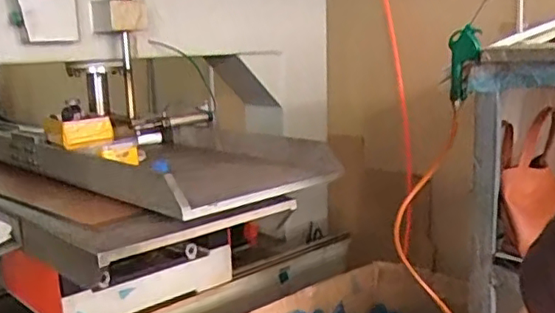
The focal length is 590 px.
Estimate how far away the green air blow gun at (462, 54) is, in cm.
103.3
